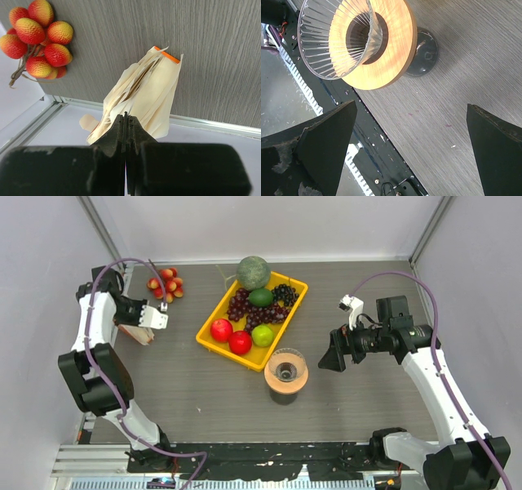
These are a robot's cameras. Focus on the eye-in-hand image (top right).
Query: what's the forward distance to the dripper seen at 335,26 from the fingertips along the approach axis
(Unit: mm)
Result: 126 millimeters
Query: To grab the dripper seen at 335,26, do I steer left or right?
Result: left
